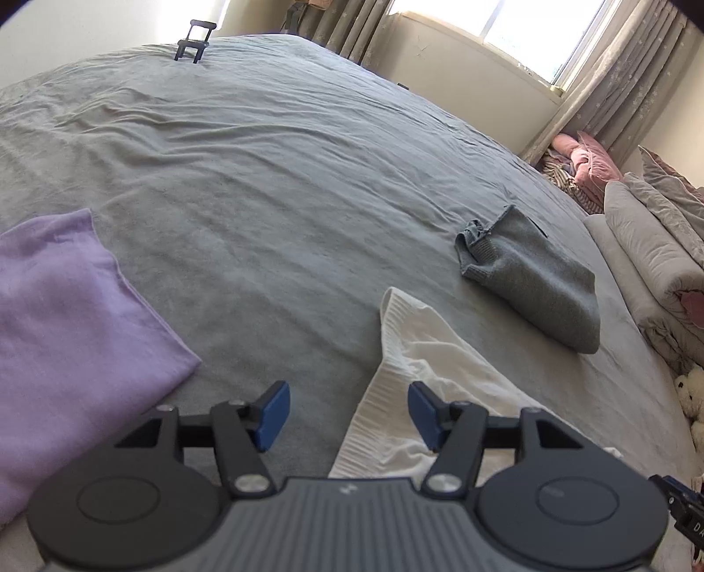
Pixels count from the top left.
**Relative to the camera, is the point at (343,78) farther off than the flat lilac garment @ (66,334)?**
Yes.

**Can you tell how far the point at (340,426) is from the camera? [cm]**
18.7 cm.

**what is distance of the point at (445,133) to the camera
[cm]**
82.6 cm.

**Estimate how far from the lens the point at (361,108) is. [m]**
0.640 m.

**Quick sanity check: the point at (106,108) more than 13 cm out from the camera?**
Yes.

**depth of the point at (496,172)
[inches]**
30.0 in.

